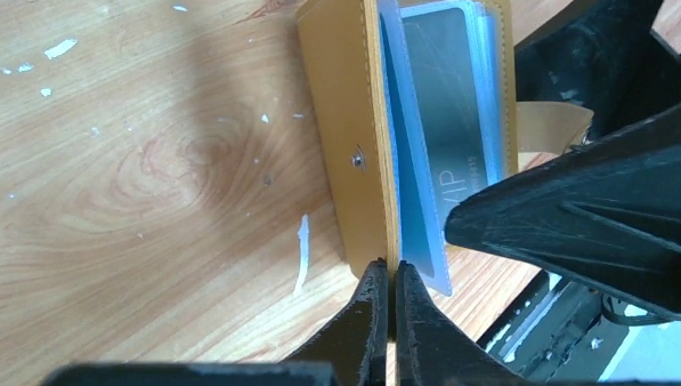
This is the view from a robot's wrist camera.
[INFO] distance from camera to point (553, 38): 18.3 centimeters
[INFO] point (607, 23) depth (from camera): 17.7 centimeters
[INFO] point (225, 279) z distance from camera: 18.7 centimeters
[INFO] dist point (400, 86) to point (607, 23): 8.5 centimeters
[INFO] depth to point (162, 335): 17.6 centimeters
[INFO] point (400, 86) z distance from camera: 16.9 centimeters
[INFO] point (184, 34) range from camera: 17.3 centimeters
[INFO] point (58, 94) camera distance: 15.5 centimeters
